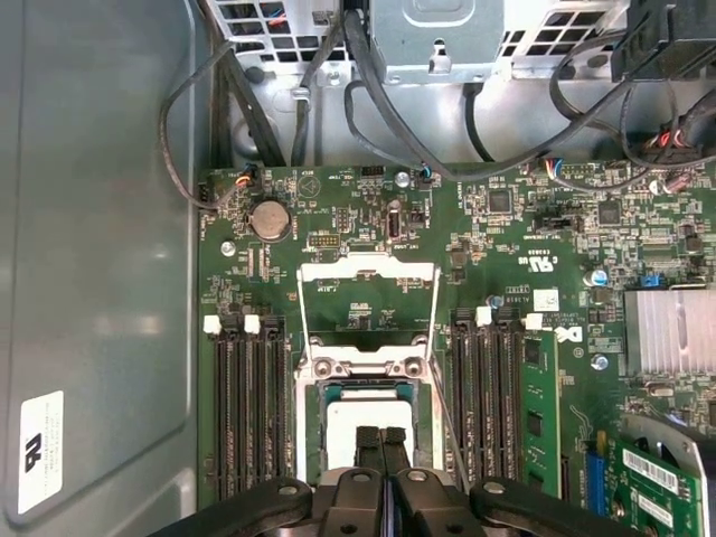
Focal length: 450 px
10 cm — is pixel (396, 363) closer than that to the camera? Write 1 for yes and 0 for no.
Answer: 0
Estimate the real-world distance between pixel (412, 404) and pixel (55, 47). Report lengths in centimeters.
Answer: 20.4 cm
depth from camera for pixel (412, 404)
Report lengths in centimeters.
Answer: 22.6 cm
